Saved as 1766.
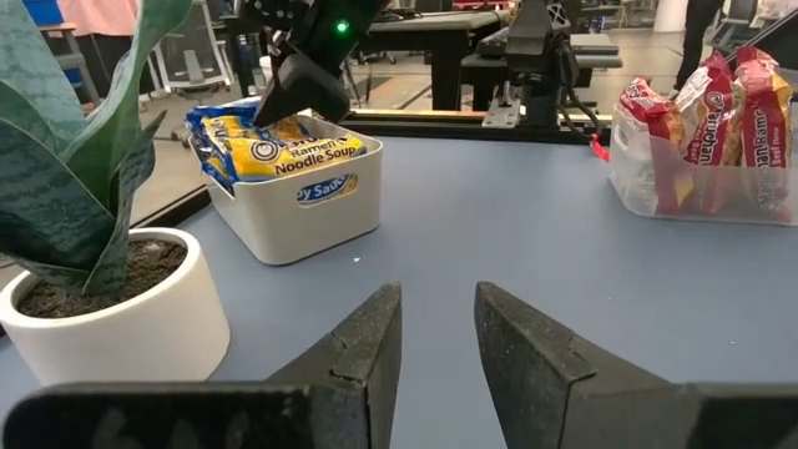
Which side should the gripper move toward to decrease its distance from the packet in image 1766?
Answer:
right
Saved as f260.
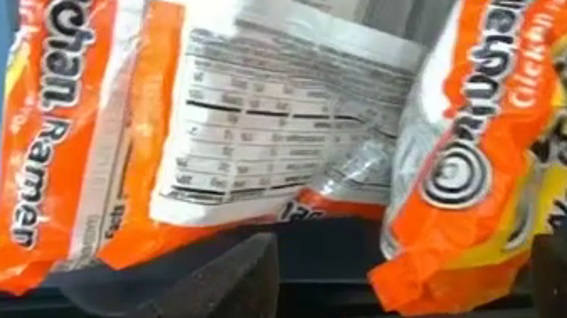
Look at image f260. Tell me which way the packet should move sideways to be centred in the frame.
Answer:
left
